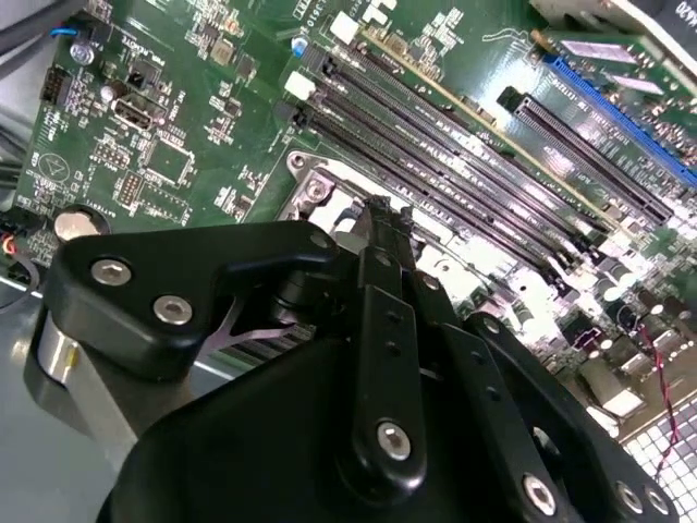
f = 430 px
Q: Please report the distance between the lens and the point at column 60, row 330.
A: 7.2 cm
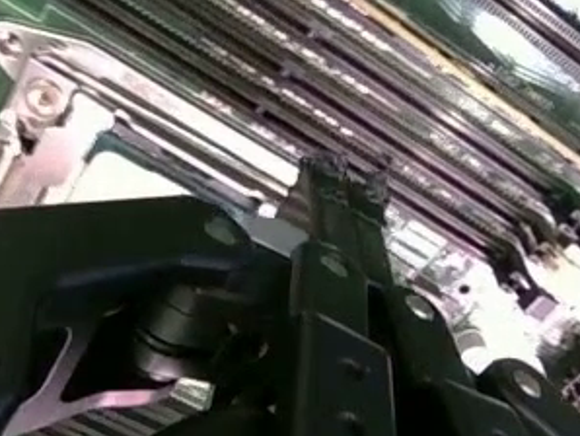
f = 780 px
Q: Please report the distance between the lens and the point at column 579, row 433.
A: 10.9 cm
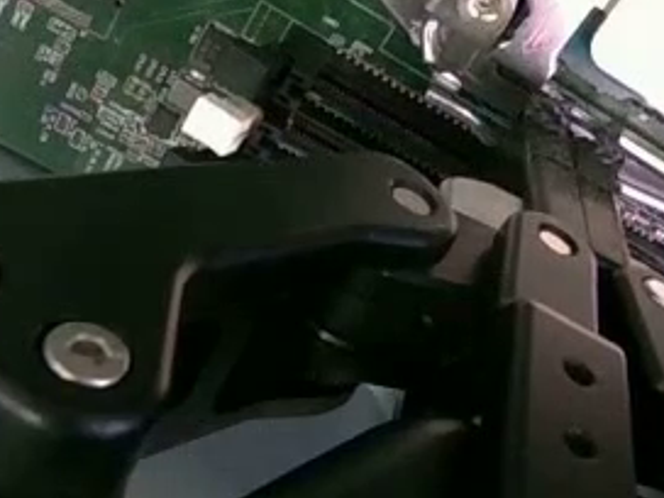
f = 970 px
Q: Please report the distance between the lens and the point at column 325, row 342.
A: 10.9 cm
